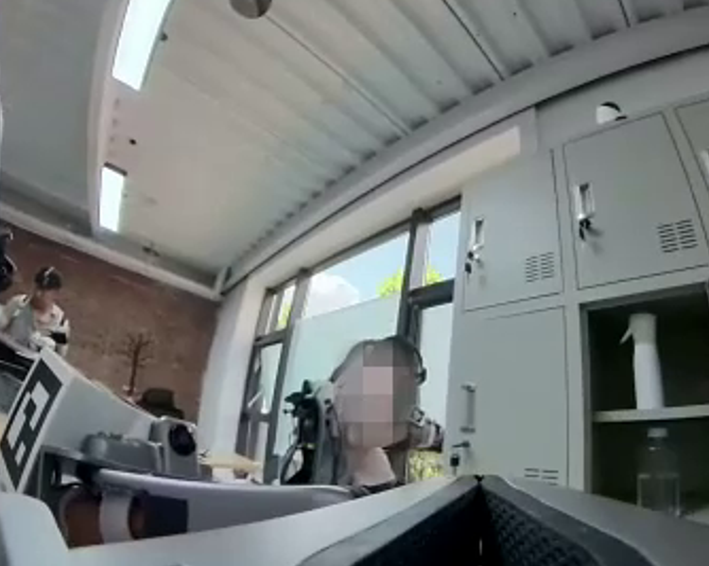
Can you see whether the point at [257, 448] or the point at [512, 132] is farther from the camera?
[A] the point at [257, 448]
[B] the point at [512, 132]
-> A
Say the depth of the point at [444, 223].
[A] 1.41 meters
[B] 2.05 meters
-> B
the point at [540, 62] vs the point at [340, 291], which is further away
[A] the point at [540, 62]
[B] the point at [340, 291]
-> B
